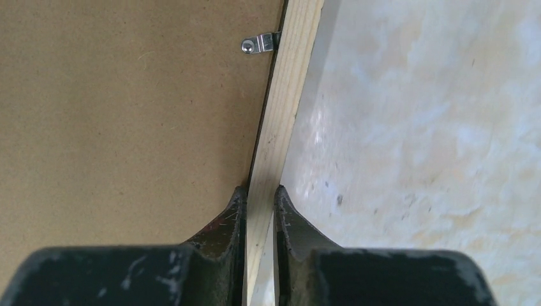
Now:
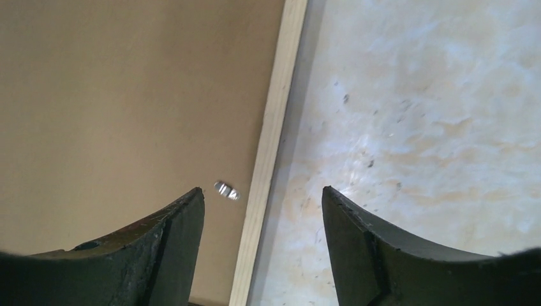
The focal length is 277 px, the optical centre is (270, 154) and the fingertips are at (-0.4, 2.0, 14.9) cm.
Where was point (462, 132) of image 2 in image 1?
[471, 222]
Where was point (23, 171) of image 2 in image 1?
out of view
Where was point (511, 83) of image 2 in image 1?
[527, 166]
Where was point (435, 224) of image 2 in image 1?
out of view
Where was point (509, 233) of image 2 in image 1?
out of view
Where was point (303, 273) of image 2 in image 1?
out of view
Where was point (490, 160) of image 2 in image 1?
[499, 247]
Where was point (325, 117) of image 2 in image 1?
[315, 223]
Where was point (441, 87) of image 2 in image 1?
[451, 177]
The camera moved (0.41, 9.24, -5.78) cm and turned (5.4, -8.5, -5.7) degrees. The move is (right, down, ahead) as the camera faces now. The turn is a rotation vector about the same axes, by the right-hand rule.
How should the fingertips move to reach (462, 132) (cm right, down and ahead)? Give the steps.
Same point in image 1: (471, 222)
Lens distortion: small
Corrected for the turn = (471, 222) rotated by (-5.4, 8.5, 5.7) degrees = (540, 287)
Disparity in y = 287 - 132 = 155 px
Pixels from centre = 287 - 154 = 133 px
Depth = (focal length * move down - pixels from centre * move ahead) / disparity = (277 * 9.24 - 133 * (-5.78)) / 155 = (2559.48 - (-768.74)) / 155 = 3328.22 / 155 = 21.5 cm
Right of the camera ~ 15.1 cm
Down from the camera ~ -1.8 cm
From the fingertips = (right, down, depth) - fingertips = (15.1, -1.8, 21.5) - (-0.4, 2.0, 14.9) = (15.5, -3.8, 6.6) cm
Between the fingers? no
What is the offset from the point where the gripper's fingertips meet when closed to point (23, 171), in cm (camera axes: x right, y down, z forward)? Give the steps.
Same point in image 1: out of view, so can't triangulate
Depth ~ 24.9 cm
Right of the camera ~ -22.6 cm
Down from the camera ~ 1.5 cm
From the fingertips = (right, down, depth) - fingertips = (-22.6, 1.5, 24.9) - (-0.4, 2.0, 14.9) = (-22.2, -0.5, 10.0) cm
Between the fingers? no
